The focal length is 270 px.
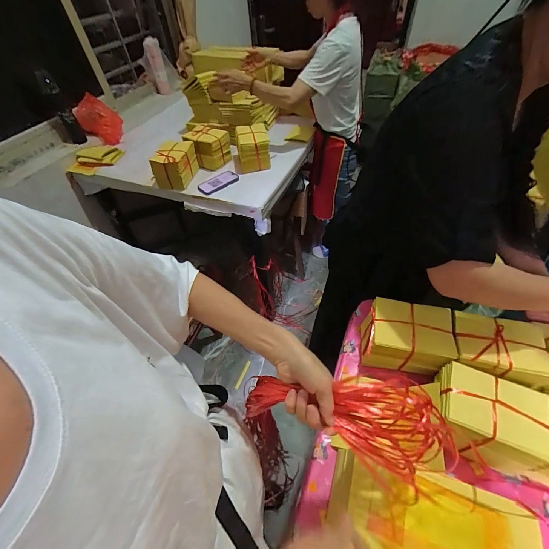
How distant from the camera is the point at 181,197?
1095mm

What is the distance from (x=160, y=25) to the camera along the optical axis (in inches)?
80.34

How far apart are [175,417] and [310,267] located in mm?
1664

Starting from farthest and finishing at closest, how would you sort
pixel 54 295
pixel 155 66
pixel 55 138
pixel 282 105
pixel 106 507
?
pixel 155 66 → pixel 55 138 → pixel 282 105 → pixel 54 295 → pixel 106 507

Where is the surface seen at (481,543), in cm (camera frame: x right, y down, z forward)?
(29.0, 37.7, 38.5)

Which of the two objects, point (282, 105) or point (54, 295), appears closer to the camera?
point (54, 295)

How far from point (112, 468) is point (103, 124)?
163.3 centimetres

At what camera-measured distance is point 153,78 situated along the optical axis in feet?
5.698

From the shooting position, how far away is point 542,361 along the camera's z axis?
52.0cm

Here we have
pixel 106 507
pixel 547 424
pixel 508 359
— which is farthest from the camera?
pixel 508 359

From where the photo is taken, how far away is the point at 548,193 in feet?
3.157

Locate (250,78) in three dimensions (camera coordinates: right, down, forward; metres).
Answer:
(-0.093, -0.773, 1.087)

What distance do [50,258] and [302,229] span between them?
1.443 metres

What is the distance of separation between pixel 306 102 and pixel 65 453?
1.304m

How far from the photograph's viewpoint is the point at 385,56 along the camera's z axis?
187.9cm

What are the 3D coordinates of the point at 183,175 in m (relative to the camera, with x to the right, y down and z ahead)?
(-0.349, -0.378, 1.053)

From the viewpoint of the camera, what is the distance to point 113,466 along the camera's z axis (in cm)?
18.3

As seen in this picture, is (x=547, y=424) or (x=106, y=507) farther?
(x=547, y=424)

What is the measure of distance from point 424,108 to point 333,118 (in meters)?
0.811

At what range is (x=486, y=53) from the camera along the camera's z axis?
421mm

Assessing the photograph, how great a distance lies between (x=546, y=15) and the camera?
1.344ft

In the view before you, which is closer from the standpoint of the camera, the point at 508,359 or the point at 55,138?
the point at 508,359

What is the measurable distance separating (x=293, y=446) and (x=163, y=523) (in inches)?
45.75
